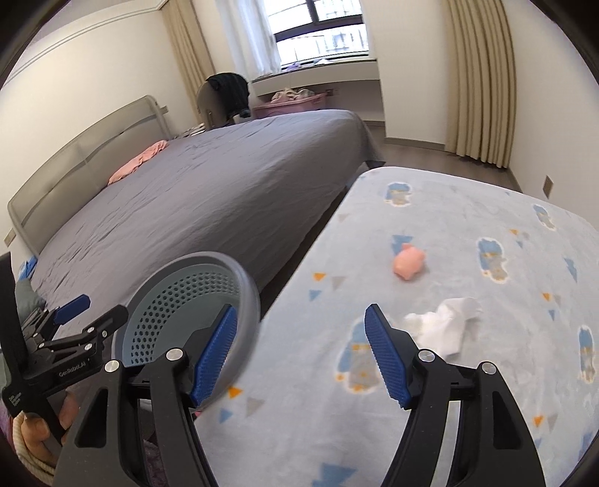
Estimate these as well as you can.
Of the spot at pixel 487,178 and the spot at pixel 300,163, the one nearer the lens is the spot at pixel 300,163.
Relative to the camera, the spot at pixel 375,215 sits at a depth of 363 millimeters.
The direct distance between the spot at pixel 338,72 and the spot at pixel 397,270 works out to 2129 millimeters.
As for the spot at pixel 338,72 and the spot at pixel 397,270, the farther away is the spot at pixel 338,72.
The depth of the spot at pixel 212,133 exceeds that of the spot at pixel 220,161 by 590 millimeters.
